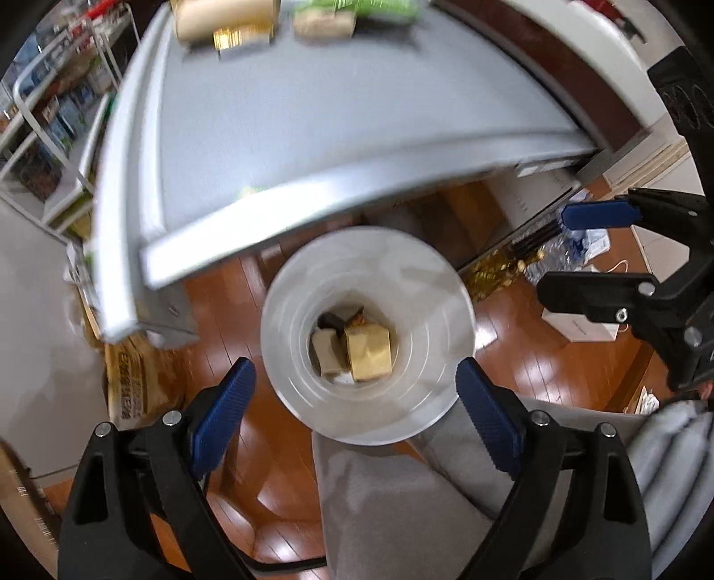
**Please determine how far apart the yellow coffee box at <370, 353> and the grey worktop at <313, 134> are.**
It comes to 410 millimetres.

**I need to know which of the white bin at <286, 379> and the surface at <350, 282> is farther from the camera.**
Looks like the surface at <350, 282>.

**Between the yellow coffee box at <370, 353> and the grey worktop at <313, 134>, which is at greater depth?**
That's the yellow coffee box.

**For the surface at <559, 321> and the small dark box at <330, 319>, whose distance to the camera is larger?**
It would be the surface at <559, 321>.

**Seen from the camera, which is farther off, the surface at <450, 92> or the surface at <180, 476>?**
It would be the surface at <450, 92>.

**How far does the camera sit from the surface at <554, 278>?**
I'd say 86 millimetres.

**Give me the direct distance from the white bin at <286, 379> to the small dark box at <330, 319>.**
I get 225 millimetres.

